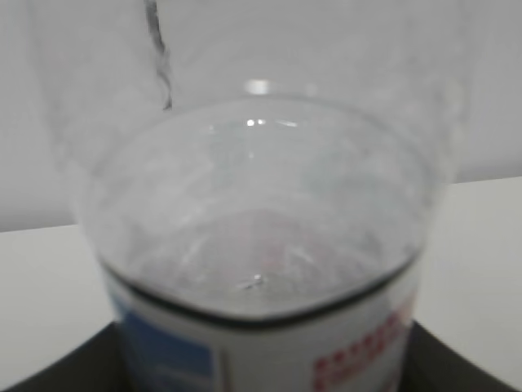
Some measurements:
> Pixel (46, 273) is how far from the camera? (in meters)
0.293 m
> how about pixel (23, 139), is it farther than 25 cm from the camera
yes
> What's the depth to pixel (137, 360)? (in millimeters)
76 mm
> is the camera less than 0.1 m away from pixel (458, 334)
no
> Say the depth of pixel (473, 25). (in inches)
12.7 in
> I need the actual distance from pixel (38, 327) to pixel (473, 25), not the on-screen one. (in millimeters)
380 mm
